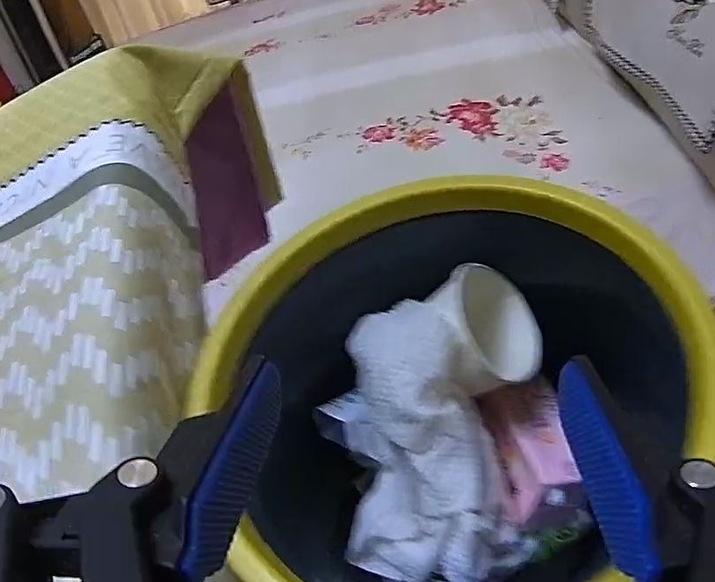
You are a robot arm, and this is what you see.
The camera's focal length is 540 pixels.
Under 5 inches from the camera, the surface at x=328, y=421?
nope
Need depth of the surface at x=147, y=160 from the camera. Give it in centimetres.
I'd estimate 31.7 centimetres.
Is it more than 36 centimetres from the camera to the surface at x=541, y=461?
nope
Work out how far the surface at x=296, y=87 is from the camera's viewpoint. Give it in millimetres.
The camera is 1414 millimetres from the surface at x=296, y=87.
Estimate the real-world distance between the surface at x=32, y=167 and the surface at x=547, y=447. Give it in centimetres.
About 37.9 centimetres, straight-line.
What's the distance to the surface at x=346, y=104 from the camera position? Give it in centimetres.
Roughly 128.5 centimetres from the viewpoint.
